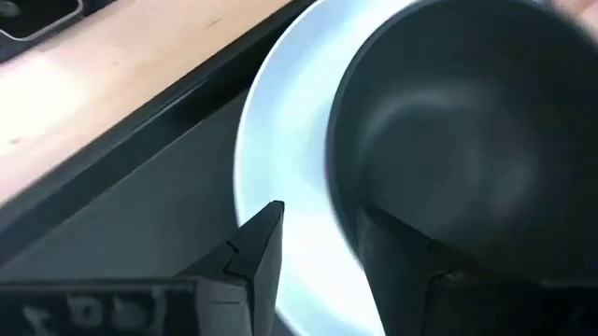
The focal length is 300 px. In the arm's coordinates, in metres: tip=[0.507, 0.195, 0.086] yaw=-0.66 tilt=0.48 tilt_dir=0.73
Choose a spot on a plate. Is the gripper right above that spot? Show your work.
Plate: at (279, 168)
Where the gripper would land: (304, 212)
Gap right in the picture: about -0.015 m
Gap up in the picture: about 0.025 m
Picture right, in the arm's axes = (cos(yaw), sin(yaw)) = (cos(-0.66), sin(-0.66)) = (0.790, -0.613)
Picture up, in the arm's axes = (-sin(yaw), cos(yaw)) = (0.613, 0.790)
Move = gap right * picture right + gap up * picture up = -0.015 * (0.790, -0.613) + 0.025 * (0.613, 0.790) = (0.003, 0.029) m
Target = tip + move = (0.507, 0.195) + (0.003, 0.029) = (0.510, 0.224) m
Length of the move = sqrt(0.003^2 + 0.029^2) = 0.029 m
Lined up (within 0.02 m)? 0.029 >= 0.02, so no
